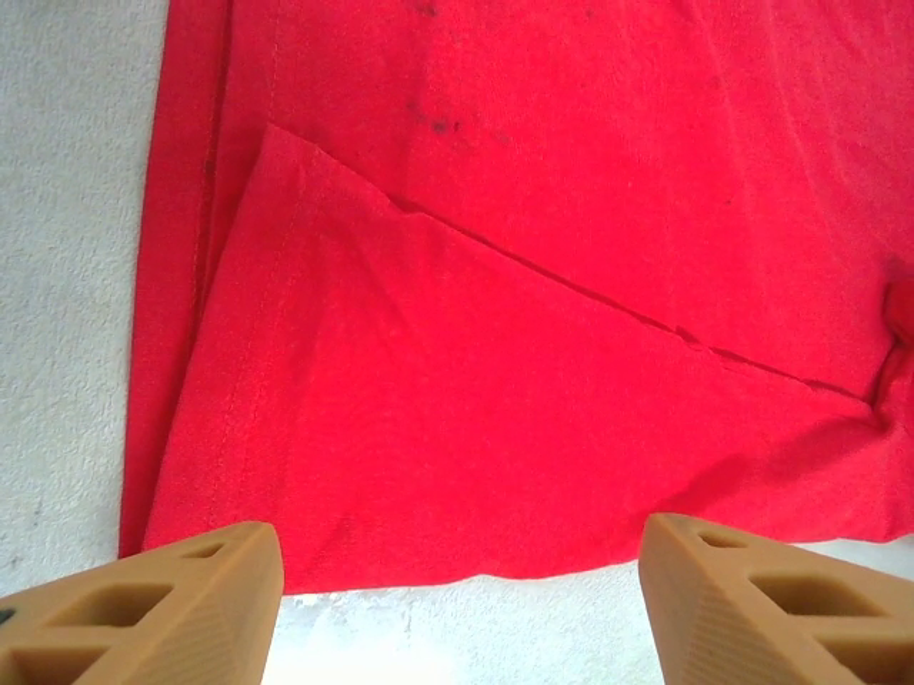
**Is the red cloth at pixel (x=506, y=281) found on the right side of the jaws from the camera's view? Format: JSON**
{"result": true}

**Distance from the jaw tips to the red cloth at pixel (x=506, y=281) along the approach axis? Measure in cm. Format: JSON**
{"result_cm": 12.2}

